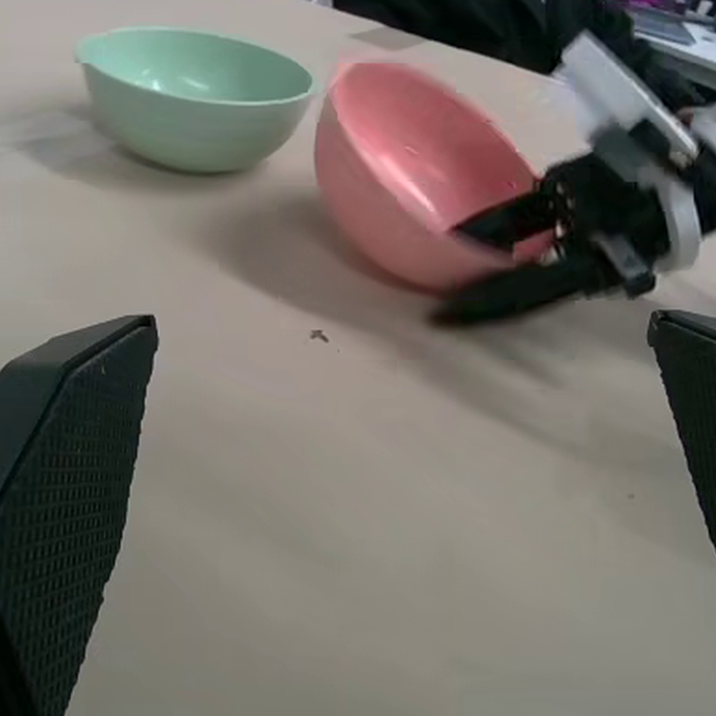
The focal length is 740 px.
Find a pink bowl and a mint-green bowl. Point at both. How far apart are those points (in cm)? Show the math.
Pink bowl: pixel (414, 160), depth ≈ 42.2 cm
Mint-green bowl: pixel (203, 102), depth ≈ 36.9 cm
Difference in the image plane ≈ 11.4 cm
Depth difference = 42.2 − 36.9 = 5.3 cm
Straight-line distance = √(difference in the image plane² + depth difference²) = √(11.4² + 5.3²) = 12.6 cm
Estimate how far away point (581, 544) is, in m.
0.241
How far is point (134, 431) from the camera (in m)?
0.094
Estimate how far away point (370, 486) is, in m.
0.245
